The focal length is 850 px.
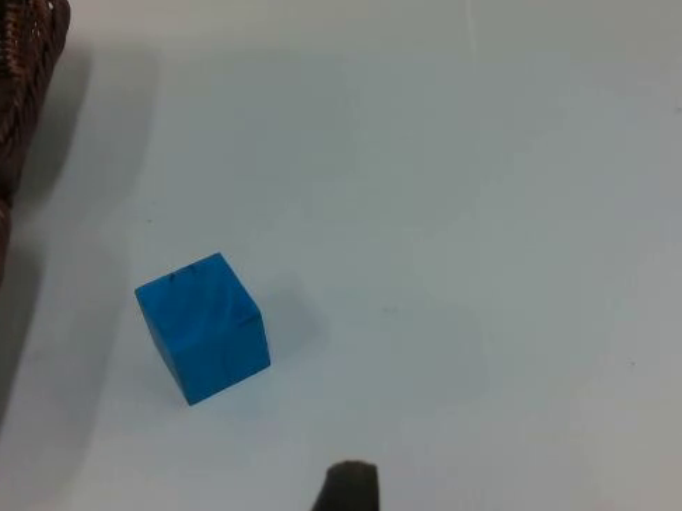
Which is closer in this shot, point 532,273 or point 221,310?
point 221,310

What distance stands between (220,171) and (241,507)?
0.793 ft

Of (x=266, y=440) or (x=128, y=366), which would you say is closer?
(x=266, y=440)

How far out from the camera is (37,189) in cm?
56.8

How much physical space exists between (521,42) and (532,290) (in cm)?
24.3

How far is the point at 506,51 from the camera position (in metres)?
0.646

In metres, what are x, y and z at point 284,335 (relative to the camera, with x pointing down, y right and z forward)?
(0.045, -0.032, 0.479)

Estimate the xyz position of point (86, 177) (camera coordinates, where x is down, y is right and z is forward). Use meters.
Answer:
(-0.052, -0.168, 0.574)

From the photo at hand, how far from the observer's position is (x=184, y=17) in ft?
2.275

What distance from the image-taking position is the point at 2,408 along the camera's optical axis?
457 millimetres

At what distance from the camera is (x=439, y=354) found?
465 millimetres

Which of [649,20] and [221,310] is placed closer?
[221,310]

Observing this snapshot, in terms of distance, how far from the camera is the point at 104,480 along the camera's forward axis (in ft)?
1.395

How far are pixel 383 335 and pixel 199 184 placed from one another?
17.3 centimetres

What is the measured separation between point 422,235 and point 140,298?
0.178 metres

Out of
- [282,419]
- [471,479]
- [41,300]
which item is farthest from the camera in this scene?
[41,300]

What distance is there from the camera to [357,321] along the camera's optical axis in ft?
1.586

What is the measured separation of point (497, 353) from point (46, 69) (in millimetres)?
328

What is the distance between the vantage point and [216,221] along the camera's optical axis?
0.541 m

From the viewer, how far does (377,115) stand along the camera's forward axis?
0.603 m

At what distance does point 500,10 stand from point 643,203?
8.94 inches

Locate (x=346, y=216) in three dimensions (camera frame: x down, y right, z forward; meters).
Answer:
(-0.025, 0.004, 0.539)

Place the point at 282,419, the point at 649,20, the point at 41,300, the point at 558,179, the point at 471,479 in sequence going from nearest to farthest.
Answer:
the point at 471,479 < the point at 282,419 < the point at 41,300 < the point at 558,179 < the point at 649,20
